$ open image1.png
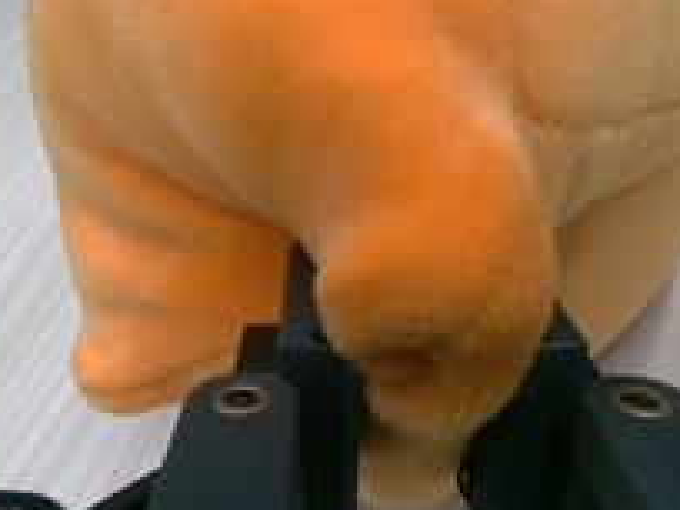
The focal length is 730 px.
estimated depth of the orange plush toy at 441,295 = 0.066m.
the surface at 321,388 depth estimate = 0.078m.
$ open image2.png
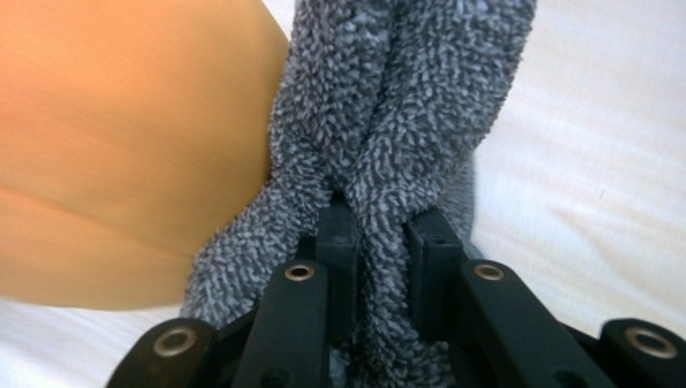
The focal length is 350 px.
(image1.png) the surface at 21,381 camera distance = 0.197m.
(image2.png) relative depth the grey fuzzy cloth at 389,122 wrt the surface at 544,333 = 0.029m.
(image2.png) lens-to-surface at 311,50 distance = 0.081m.
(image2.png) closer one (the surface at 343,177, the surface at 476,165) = The surface at 343,177.
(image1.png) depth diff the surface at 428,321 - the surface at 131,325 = -0.043m.
